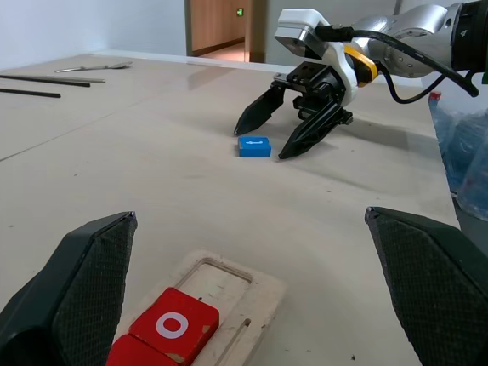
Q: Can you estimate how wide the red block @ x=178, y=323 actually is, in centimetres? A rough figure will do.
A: 3 cm
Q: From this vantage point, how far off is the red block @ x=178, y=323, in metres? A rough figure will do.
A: 0.15 m
